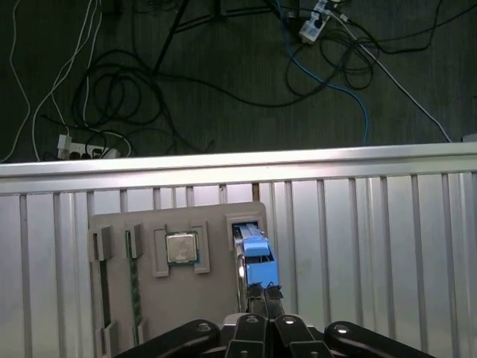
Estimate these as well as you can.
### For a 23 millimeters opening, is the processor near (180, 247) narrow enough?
no

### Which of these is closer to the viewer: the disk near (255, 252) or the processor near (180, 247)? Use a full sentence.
Looking at the disk near (255, 252) and the processor near (180, 247), the camera sits closer to the disk.

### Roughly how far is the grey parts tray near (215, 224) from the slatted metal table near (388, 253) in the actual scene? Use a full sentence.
In the real scene, the grey parts tray near (215, 224) and the slatted metal table near (388, 253) are separated by 215 millimeters, point to point.

